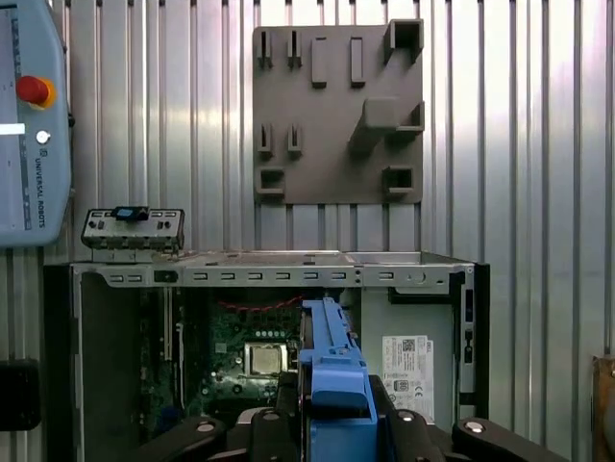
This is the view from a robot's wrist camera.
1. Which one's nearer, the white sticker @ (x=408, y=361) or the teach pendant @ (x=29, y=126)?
white sticker
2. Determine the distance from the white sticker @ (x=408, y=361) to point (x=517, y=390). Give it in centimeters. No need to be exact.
26
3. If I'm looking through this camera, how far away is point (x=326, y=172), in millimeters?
463
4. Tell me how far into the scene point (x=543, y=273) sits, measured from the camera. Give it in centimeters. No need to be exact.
47
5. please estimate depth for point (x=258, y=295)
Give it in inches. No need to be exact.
18
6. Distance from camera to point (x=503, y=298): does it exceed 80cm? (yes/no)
No
